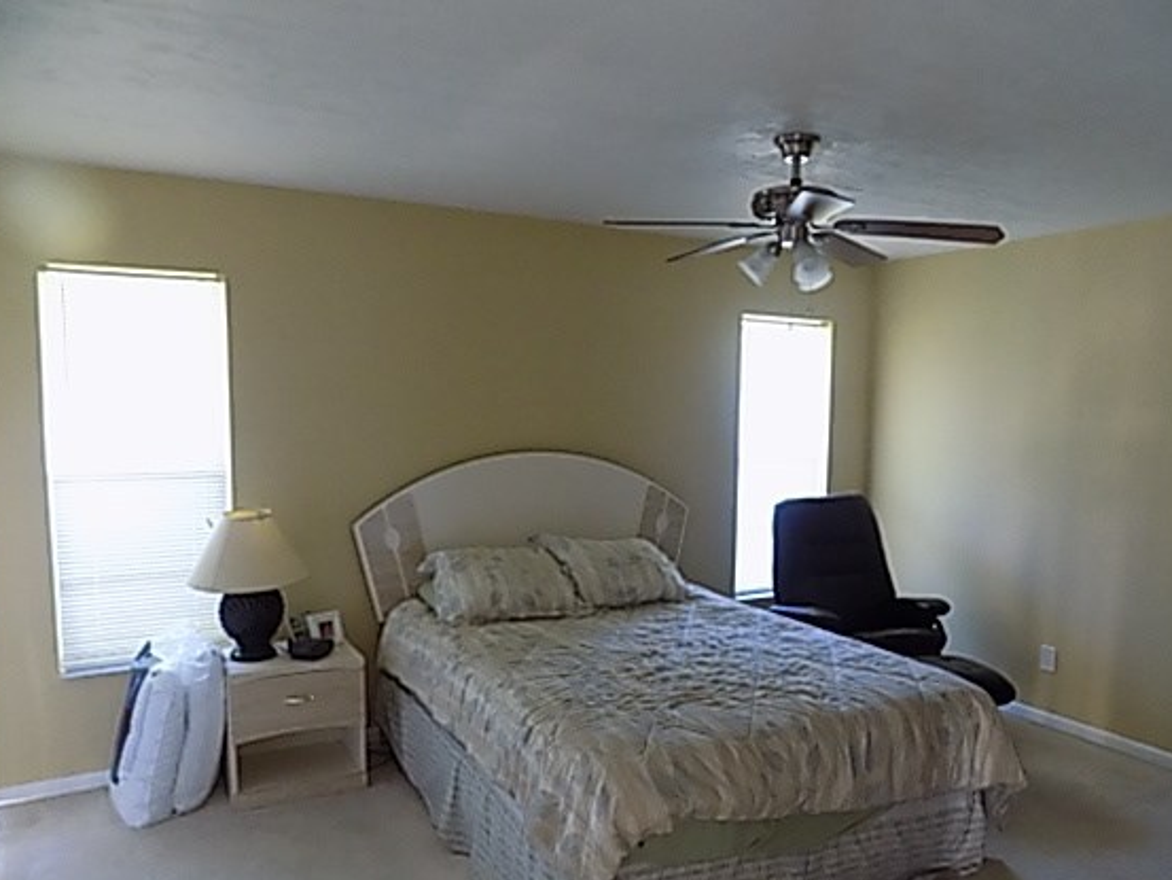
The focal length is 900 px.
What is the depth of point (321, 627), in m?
3.858
